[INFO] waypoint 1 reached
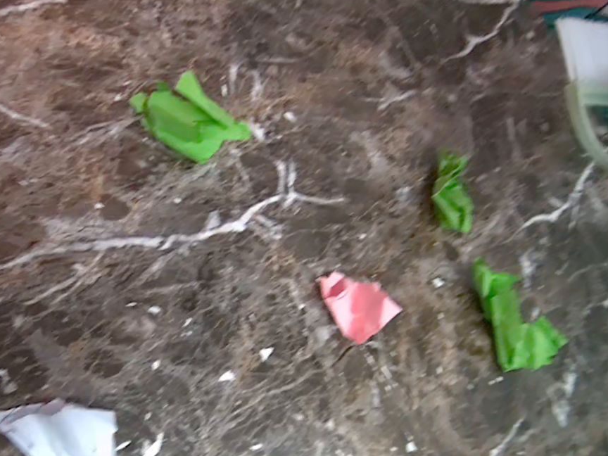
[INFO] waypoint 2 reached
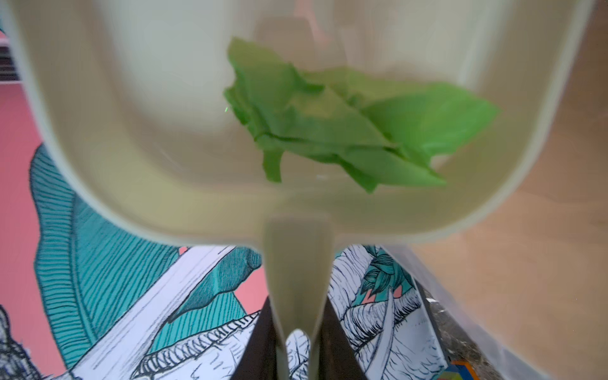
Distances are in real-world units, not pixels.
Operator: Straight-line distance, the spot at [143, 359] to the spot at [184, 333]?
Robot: 4.9 cm
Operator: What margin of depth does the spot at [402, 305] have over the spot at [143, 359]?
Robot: 17.4 cm
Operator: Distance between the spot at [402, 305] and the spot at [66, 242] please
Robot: 57.5 cm
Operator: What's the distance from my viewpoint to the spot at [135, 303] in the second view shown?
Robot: 28.8 cm
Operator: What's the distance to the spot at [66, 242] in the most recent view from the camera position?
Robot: 27.8 cm
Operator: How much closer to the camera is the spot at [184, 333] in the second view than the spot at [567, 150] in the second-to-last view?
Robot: 19.5 cm
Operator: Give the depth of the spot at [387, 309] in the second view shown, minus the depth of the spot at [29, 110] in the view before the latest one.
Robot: 16.4 cm
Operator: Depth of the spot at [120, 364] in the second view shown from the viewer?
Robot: 26.7 cm
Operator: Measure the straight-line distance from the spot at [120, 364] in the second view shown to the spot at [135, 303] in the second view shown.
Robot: 6.4 cm
